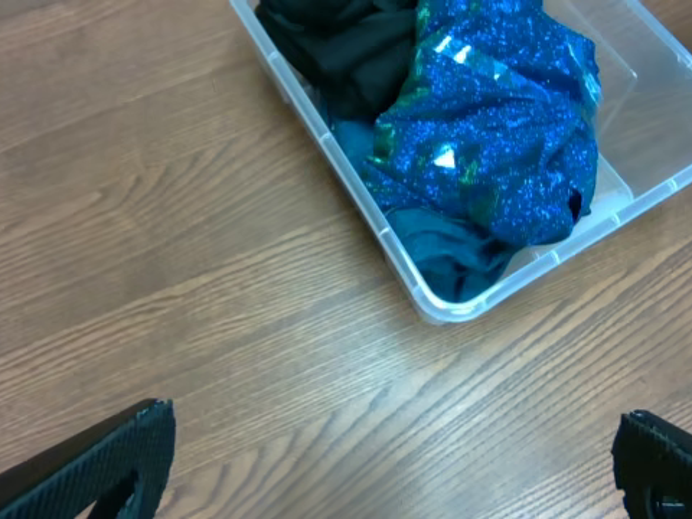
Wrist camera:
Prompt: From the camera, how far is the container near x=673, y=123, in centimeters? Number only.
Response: 37.5

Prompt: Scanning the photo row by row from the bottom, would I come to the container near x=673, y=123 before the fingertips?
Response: no

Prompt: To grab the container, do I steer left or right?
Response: right

